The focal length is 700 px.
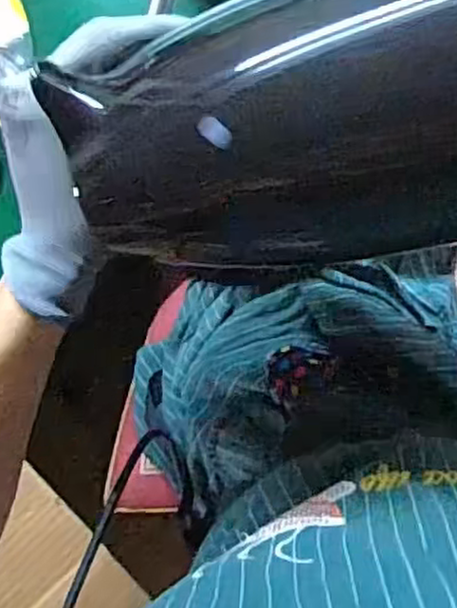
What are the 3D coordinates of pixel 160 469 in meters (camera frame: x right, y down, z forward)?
(-0.061, 0.143, 0.642)

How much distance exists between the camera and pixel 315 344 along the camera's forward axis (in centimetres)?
48.8

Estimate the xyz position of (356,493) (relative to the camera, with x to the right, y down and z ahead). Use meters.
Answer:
(0.064, 0.095, 0.375)

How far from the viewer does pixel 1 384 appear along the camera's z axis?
13.69 inches

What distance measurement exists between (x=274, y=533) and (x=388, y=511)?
5.4 cm

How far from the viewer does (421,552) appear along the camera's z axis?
12.18 inches

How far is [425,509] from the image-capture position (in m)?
0.344

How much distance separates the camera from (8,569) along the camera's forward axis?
61.7cm

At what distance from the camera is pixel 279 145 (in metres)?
0.350

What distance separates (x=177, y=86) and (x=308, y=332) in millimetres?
226

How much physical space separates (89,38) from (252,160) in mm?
100

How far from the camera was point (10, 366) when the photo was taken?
34.9 cm

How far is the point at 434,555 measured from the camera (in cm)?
30.7

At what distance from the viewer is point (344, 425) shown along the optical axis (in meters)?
0.465

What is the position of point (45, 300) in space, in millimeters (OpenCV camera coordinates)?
(-88, -3, 338)

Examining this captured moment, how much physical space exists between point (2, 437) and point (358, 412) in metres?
0.220
